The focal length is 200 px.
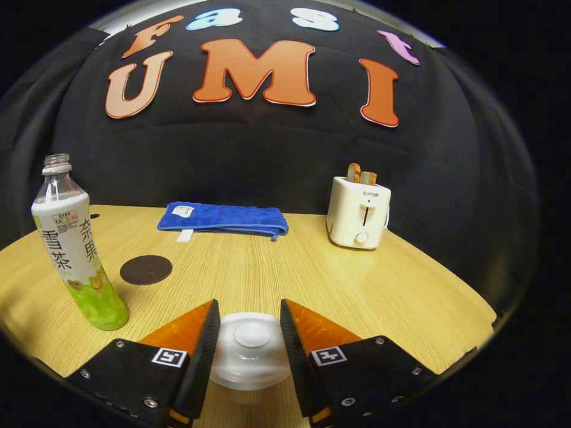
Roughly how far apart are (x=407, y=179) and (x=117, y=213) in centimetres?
111.0

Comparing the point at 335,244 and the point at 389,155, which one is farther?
the point at 389,155

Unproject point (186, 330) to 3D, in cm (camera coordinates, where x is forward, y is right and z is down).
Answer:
(8.6, -5.6, 8.2)

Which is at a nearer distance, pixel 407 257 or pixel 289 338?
pixel 289 338

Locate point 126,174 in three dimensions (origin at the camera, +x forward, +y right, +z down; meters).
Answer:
(0.502, -0.552, -0.169)

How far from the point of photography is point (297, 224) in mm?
580

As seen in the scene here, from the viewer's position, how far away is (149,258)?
10.95 inches

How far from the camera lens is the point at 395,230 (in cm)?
73.4

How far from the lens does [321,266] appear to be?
0.35m

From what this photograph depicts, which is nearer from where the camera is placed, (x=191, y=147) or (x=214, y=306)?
(x=214, y=306)

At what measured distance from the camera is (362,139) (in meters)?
0.59

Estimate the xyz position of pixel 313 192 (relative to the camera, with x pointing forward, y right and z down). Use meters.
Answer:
(0.649, 0.097, -0.081)

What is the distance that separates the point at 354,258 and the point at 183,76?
760 mm

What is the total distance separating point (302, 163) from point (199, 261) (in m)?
0.45

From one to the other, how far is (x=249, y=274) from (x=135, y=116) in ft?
2.20

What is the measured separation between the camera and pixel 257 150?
555 millimetres

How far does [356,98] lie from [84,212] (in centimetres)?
74.5

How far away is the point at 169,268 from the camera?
26.4 centimetres

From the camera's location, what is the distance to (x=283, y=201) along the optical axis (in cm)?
64.6

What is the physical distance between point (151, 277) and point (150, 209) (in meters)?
0.44

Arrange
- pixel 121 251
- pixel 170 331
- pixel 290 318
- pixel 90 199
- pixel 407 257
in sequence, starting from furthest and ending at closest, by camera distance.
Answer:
1. pixel 90 199
2. pixel 407 257
3. pixel 121 251
4. pixel 290 318
5. pixel 170 331

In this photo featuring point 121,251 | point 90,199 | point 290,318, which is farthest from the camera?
point 90,199

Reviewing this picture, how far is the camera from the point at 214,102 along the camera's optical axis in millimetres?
465
